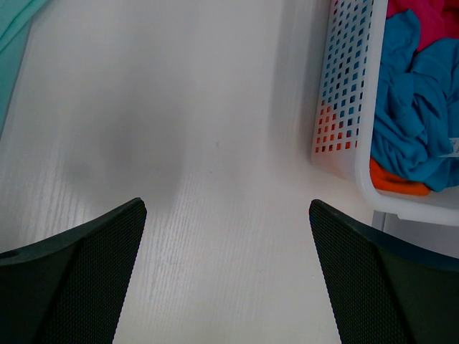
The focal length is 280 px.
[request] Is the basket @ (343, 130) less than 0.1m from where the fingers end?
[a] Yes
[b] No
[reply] b
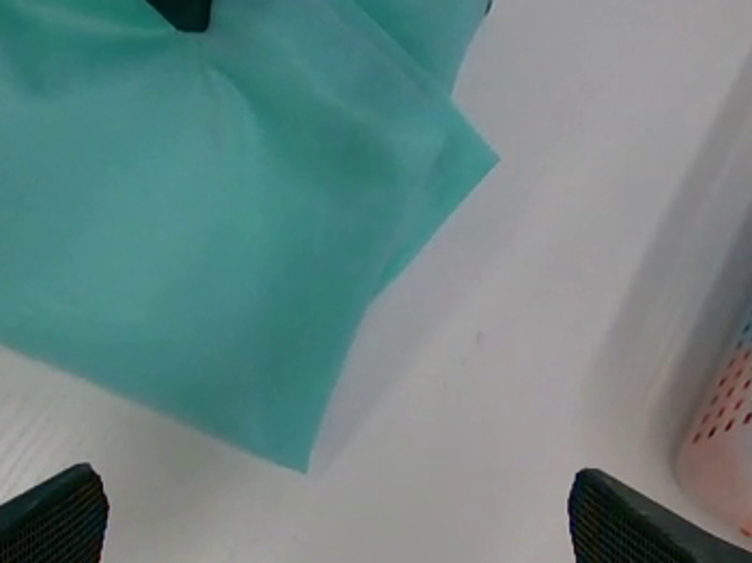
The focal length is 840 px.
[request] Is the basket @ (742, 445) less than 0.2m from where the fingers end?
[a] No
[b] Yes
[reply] a
